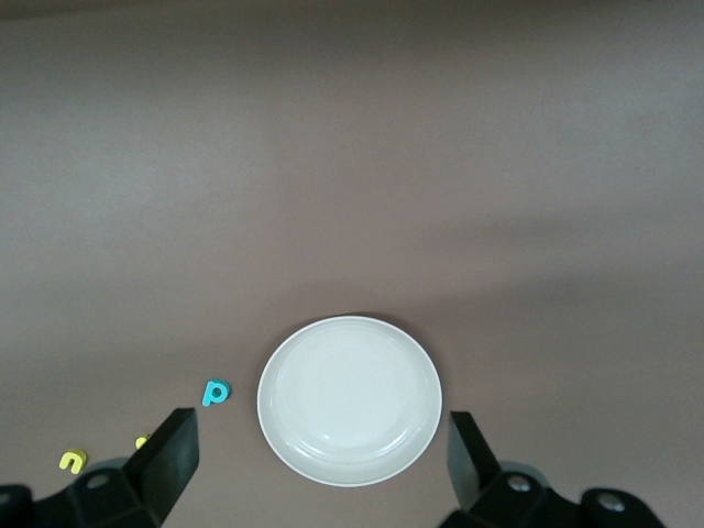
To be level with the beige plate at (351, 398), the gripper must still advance 300 mm.
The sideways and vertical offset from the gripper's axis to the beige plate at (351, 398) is 10 mm right and 124 mm down.
